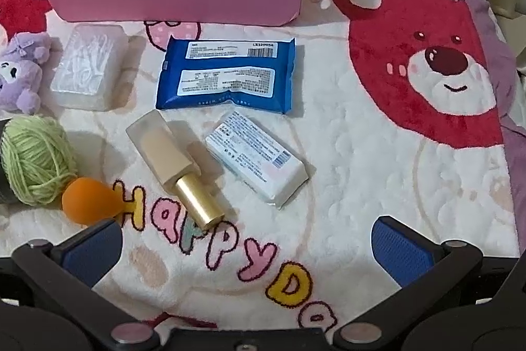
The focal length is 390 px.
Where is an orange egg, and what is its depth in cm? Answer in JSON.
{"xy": [89, 202], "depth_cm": 29.5}
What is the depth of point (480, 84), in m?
0.36
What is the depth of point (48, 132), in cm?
29.0
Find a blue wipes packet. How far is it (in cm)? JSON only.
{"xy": [251, 75], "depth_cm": 35.4}
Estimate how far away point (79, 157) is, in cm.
34.3
